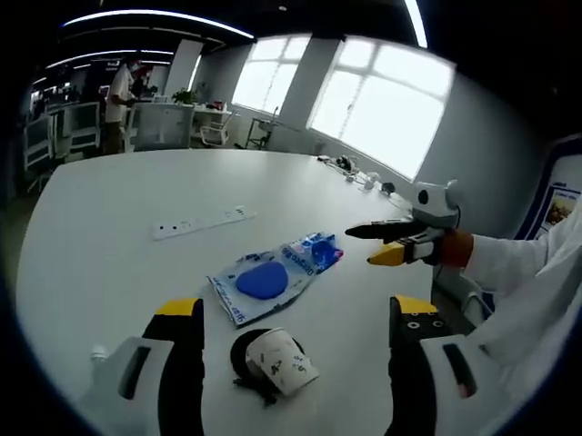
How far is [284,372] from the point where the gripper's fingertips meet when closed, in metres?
0.135

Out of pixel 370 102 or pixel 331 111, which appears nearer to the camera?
pixel 370 102

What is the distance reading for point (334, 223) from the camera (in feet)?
2.212

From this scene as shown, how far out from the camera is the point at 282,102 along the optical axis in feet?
9.488

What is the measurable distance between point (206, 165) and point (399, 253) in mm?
759

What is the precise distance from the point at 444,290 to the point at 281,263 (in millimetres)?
2644

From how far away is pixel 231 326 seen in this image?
9.97 inches

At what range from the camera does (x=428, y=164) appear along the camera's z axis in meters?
1.768

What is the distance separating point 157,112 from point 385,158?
243.9 cm

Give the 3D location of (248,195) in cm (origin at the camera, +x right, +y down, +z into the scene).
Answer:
(-16.3, -7.0, 62.8)

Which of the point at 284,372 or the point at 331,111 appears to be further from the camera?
the point at 331,111

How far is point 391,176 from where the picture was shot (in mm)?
2104

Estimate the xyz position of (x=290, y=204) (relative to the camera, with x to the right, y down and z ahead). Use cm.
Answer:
(-2.4, -4.2, 67.6)

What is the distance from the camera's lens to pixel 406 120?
6.053ft

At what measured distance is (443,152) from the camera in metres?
1.611

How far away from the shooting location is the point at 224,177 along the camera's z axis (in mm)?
680

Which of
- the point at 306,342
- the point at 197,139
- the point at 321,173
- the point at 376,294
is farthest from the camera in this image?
the point at 197,139

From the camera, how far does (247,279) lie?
0.334m

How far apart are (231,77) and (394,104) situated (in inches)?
155.31

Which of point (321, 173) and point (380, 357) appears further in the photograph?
point (321, 173)

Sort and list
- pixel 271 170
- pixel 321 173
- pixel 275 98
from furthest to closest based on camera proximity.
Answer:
pixel 275 98 → pixel 321 173 → pixel 271 170

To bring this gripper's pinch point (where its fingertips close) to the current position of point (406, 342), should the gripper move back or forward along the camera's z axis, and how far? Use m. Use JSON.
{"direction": "back", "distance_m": 0.066}

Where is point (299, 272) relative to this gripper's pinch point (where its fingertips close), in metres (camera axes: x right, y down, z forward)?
(0.007, 0.068, 0.266)

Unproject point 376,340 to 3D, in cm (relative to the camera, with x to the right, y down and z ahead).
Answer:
(16.3, 25.3, 30.8)

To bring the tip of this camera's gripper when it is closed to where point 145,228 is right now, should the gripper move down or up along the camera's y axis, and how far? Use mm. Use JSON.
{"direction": "up", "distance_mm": 24}

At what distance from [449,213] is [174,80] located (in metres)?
5.961

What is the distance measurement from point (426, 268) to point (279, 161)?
956 mm
